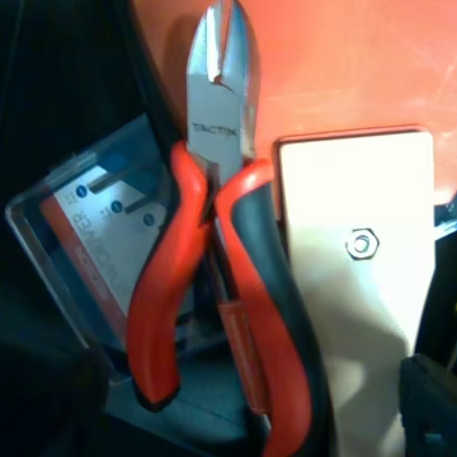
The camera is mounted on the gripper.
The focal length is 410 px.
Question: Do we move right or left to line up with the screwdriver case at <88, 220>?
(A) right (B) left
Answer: B

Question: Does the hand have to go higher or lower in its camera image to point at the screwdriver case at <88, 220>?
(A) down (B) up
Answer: B

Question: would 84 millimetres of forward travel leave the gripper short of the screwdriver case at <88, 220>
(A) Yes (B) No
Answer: B

